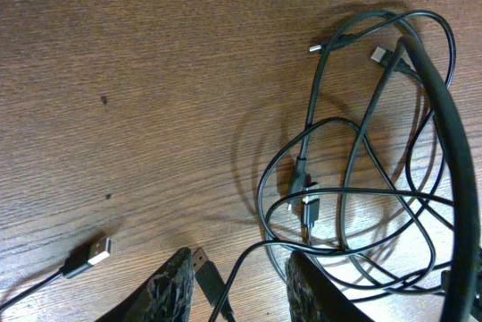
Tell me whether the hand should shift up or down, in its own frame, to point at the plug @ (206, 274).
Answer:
Down.
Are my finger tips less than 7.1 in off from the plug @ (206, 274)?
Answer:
Yes.
